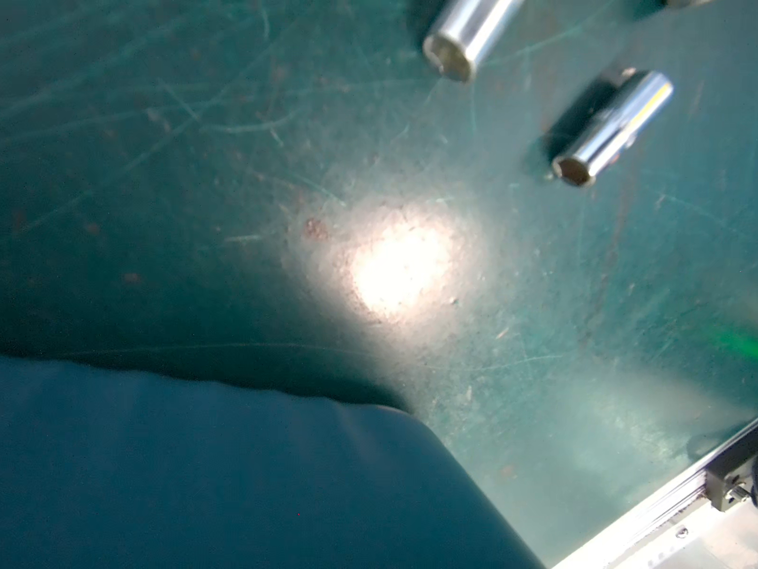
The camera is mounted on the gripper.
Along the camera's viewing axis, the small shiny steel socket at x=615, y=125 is 0.081 meters out.
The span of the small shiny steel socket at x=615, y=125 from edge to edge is 0.012 meters.
